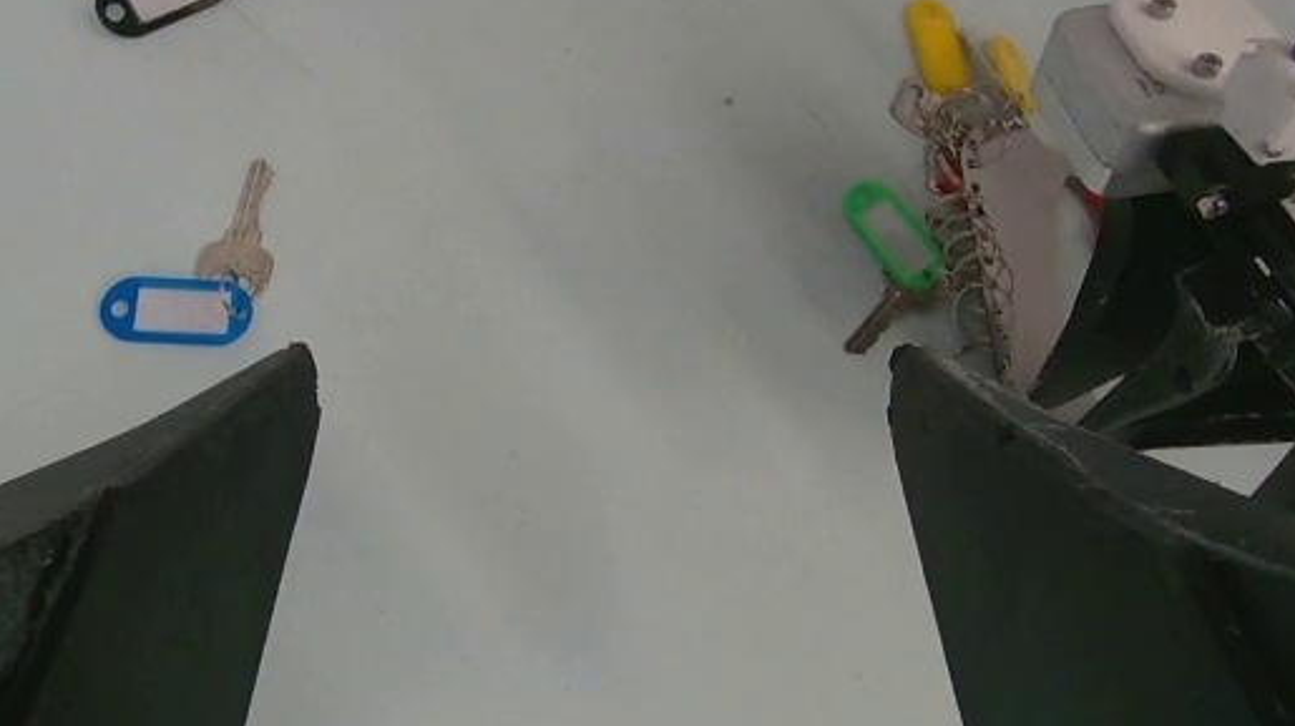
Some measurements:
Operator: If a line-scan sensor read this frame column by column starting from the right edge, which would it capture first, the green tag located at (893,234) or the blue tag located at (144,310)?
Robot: the green tag
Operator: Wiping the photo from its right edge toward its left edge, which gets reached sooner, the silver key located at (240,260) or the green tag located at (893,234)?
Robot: the green tag
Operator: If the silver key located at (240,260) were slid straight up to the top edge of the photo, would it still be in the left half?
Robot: yes
